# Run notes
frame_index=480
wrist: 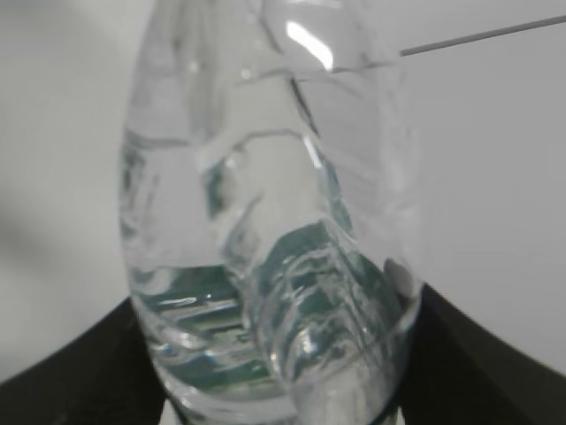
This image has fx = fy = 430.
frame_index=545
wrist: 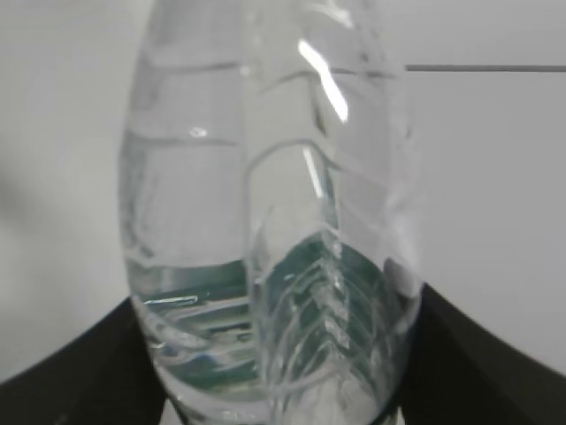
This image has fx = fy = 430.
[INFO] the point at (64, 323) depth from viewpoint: 247 mm
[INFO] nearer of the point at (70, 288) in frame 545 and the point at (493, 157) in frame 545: the point at (70, 288) in frame 545
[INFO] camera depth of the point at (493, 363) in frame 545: 73 mm
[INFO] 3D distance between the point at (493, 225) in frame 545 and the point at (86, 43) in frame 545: 321 mm
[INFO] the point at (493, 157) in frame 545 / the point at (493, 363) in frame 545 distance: 339 mm
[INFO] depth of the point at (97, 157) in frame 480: 266 mm
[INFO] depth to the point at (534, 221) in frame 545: 353 mm
